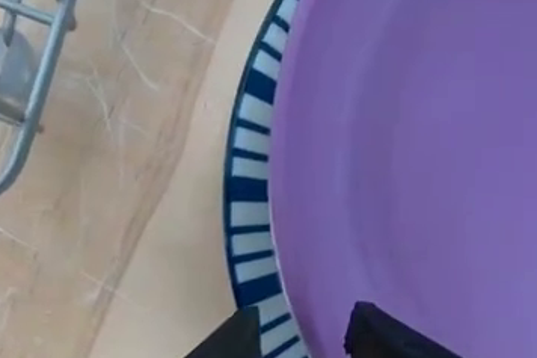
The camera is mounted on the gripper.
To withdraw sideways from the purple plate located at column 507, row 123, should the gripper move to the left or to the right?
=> left
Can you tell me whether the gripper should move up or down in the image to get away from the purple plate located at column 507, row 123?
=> down
